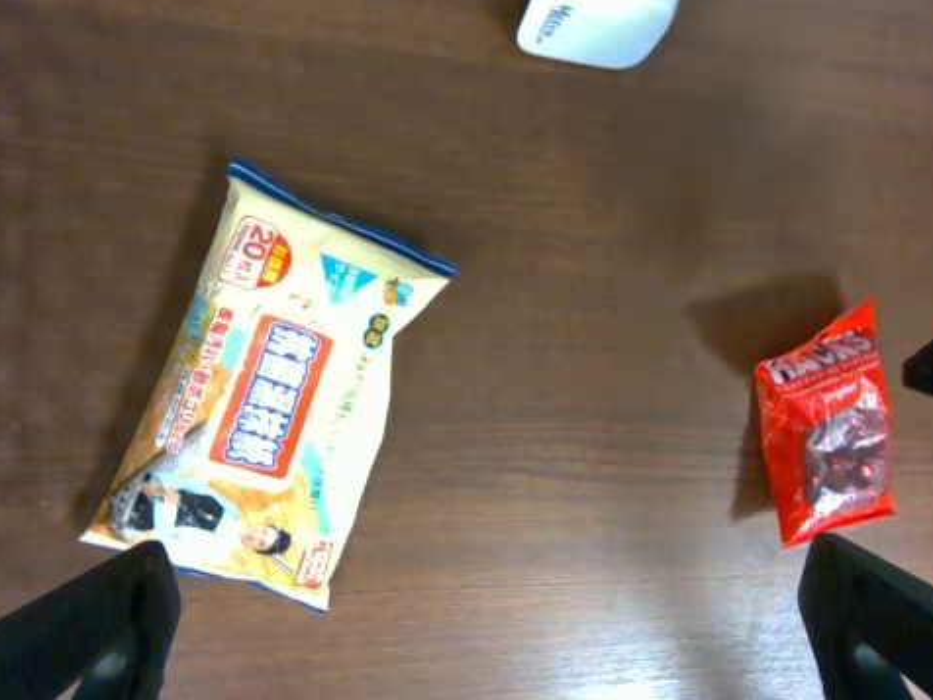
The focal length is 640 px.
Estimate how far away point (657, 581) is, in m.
0.44
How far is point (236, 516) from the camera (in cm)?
34.4
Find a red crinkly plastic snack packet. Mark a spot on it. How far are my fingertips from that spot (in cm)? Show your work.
Where the fingertips would meet: pixel (485, 574), depth ≈ 9.5 cm
Red crinkly plastic snack packet: pixel (820, 385), depth ≈ 42.6 cm
Ahead = object depth - fingertip depth = 42.6 - 9.5 = 33.1 cm
Right of the fingertips ≈ 22.2 cm
Down from the fingertips ≈ -0.9 cm
Distance = sqrt(ahead^2 + right^2 + down^2) = sqrt(33.1^2 + 22.2^2 + (-0.9)^2) = 39.9 cm
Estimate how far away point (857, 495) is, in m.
0.43
